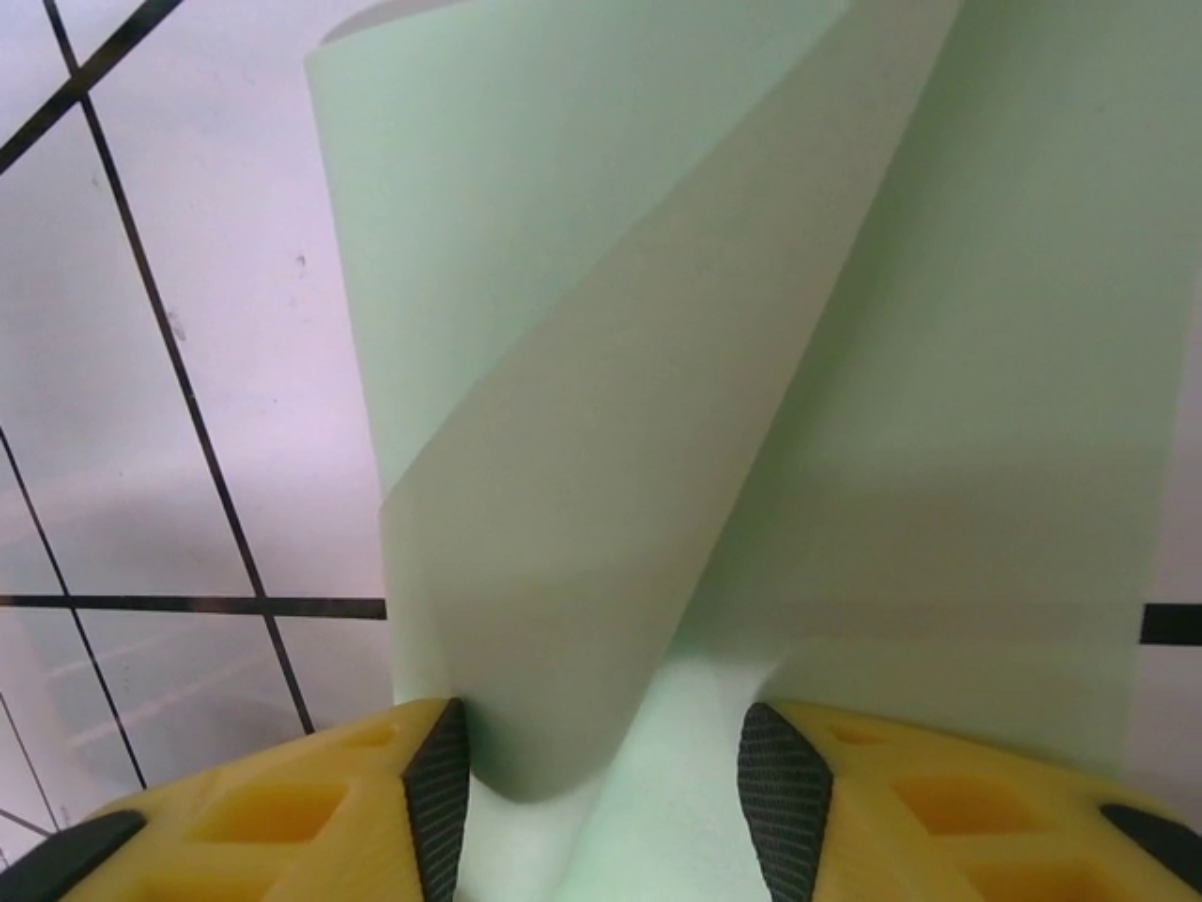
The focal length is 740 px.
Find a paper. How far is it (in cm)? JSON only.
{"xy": [603, 202], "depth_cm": 8.2}
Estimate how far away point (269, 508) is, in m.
0.136
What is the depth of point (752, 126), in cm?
7.1
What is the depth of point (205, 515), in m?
0.149
